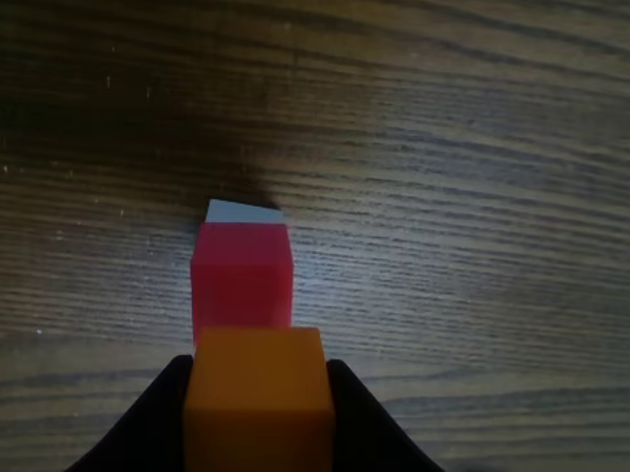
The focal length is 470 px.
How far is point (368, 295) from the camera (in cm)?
17.8
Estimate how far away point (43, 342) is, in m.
0.183
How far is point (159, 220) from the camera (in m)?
0.167
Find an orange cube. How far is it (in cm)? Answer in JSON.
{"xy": [257, 416], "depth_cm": 7.7}
